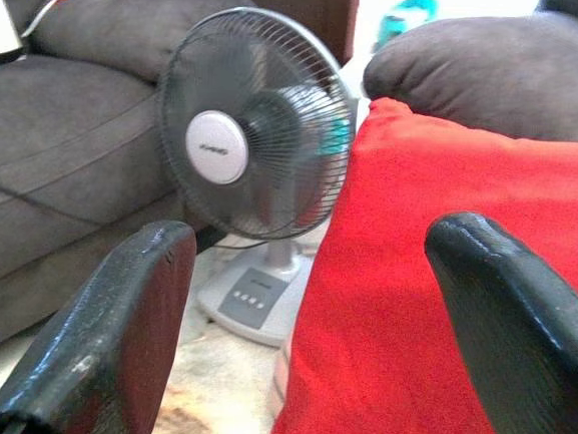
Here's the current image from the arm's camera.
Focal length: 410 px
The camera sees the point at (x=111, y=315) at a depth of 6cm.
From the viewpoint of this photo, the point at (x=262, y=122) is 52cm away.
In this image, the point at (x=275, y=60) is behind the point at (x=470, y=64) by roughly 12cm.
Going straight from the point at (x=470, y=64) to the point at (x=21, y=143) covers 57cm.
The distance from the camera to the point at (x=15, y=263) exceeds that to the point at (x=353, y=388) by 26cm.
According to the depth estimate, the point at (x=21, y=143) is 55cm from the camera.
